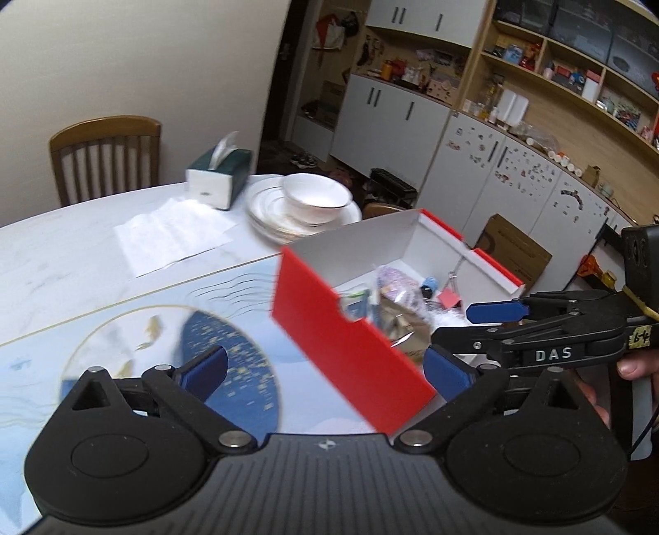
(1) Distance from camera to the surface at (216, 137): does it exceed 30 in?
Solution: Yes
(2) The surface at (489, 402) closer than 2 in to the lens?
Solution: No
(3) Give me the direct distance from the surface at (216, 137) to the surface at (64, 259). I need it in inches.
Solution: The distance is about 39.7 in.
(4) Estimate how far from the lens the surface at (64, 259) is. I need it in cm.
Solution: It's 34.7 cm away.
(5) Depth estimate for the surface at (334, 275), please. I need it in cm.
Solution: I'd estimate 42.5 cm.
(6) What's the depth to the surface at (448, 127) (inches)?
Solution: 69.8 in from the camera.
